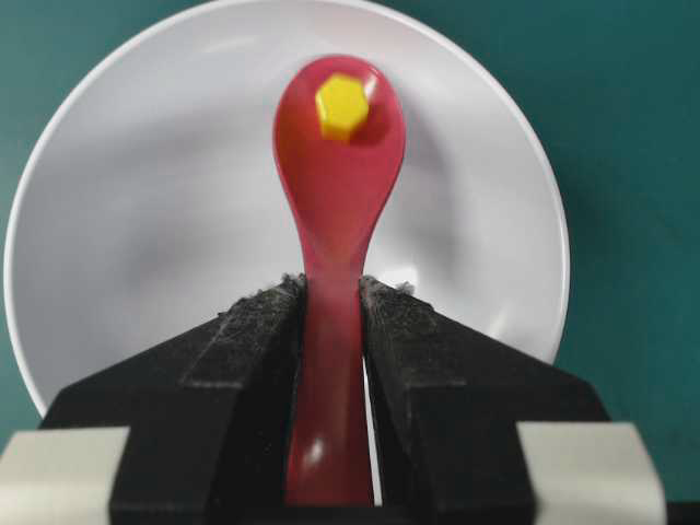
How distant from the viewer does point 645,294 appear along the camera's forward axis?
0.256 metres

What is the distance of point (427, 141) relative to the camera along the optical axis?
22.3 centimetres

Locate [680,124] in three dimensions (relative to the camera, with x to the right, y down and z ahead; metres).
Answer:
(0.125, -0.055, 0.265)

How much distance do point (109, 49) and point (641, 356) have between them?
0.742 feet

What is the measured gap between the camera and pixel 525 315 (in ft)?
0.638

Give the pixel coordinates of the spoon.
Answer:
(334, 186)

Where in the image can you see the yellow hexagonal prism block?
(341, 106)

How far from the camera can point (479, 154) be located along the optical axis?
0.213m

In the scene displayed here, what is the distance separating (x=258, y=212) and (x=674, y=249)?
15.0 centimetres

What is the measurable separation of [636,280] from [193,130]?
0.163m

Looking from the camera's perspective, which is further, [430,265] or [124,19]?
[124,19]

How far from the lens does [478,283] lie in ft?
0.707

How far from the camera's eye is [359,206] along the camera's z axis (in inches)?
7.32

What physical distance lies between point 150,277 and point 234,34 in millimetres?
81

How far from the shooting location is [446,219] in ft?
0.747

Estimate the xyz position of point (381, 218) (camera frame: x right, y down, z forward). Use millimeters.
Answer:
(12, -19, 241)

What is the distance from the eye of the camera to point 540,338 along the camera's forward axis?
0.186 metres

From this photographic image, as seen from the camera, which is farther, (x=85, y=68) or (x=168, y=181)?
(x=85, y=68)

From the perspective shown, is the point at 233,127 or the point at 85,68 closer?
the point at 233,127
